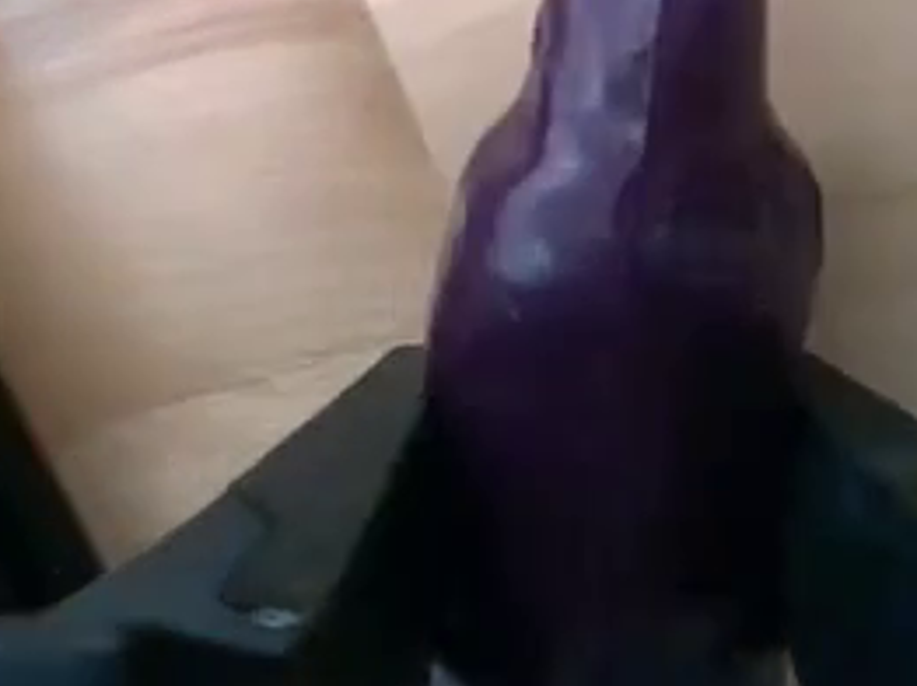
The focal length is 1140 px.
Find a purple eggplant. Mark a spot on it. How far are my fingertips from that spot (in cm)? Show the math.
Where the fingertips would meet: pixel (567, 406), depth ≈ 11.0 cm
Purple eggplant: pixel (628, 278), depth ≈ 7.6 cm
Forward = object depth − fingertip depth = 7.6 − 11.0 = -3.4 cm
Right of the fingertips ≈ 0.1 cm
Down from the fingertips ≈ -1.4 cm
Total distance = √(forward² + right² + down²) = √((-3.4)² + 0.1² + (-1.4)²) = 3.7 cm
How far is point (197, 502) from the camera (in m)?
0.131
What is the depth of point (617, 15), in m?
0.073
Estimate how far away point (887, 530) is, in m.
0.072
